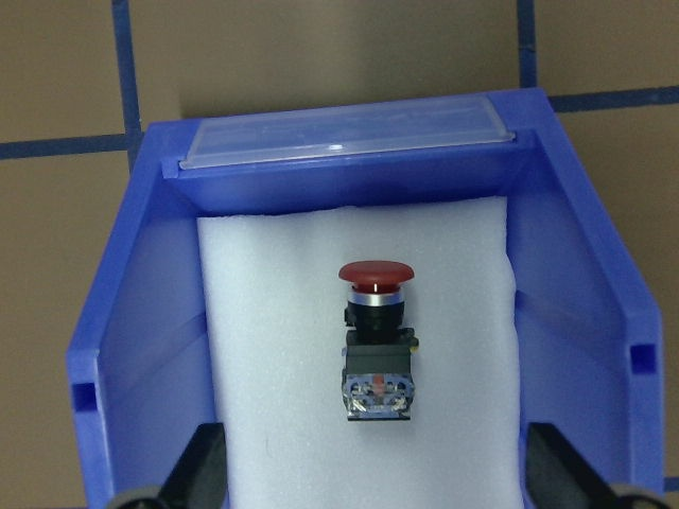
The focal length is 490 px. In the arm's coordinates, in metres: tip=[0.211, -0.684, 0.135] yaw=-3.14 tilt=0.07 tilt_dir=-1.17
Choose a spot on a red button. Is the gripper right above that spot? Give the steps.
Red button: pixel (371, 276)
Where the gripper would land: (373, 363)
Gap right in the image ≈ 0.000 m
Gap up in the image ≈ 0.044 m
Image right, in the arm's axes = (cos(yaw), sin(yaw)) = (cos(-3.14), sin(-3.14)) = (-1.000, -0.002)
Image up, in the arm's axes = (-sin(yaw), cos(yaw)) = (0.002, -1.000)
Move = gap right × image right + gap up × image up = 0.000 × (-1.000, -0.002) + 0.044 × (0.002, -1.000) = (0.000, -0.044) m
New position = tip + move = (0.211, -0.684) + (0.000, -0.044) = (0.211, -0.728) m
Distance to move = √(0.000² + (-0.044)²) = 0.044 m
Lined up (within 0.02 m)? 0.044 ≥ 0.02, so no
